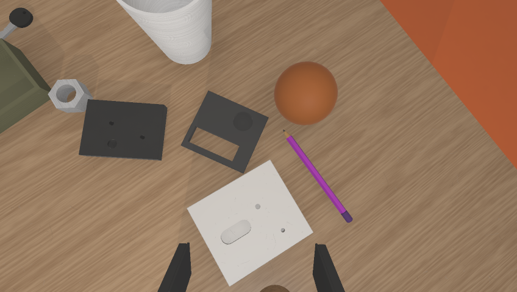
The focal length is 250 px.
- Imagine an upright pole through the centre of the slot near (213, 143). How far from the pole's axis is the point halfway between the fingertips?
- roughly 96 millimeters
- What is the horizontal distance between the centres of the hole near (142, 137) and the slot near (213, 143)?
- roughly 76 millimeters
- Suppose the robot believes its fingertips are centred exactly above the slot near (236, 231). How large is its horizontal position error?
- roughly 14 millimeters
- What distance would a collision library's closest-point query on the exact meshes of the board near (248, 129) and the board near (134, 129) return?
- roughly 21 millimeters
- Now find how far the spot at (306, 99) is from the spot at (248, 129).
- roughly 78 millimeters
